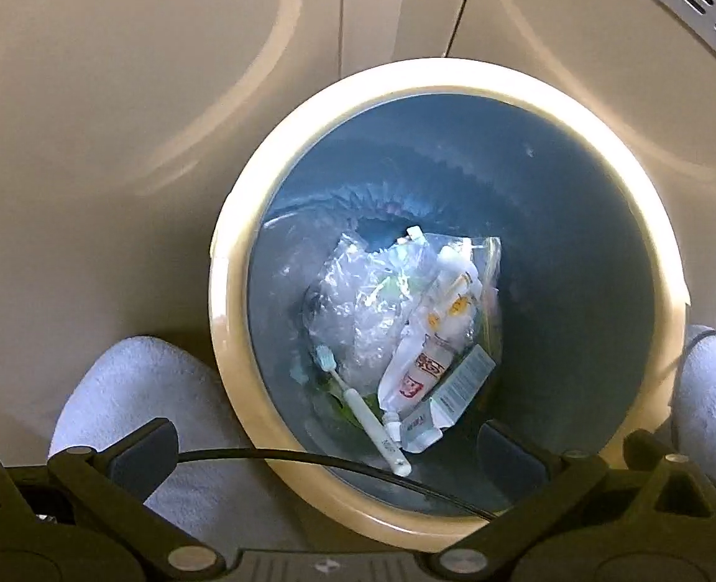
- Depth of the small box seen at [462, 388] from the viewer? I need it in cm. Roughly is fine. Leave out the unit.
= 41
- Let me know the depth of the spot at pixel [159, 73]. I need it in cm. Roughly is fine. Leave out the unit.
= 16
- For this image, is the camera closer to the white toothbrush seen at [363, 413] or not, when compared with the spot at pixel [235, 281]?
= nope
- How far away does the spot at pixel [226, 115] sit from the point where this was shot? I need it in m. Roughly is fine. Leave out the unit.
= 0.23
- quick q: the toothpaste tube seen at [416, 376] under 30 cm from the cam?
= nope
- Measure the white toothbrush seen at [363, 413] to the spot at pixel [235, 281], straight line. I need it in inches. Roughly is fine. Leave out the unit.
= 8
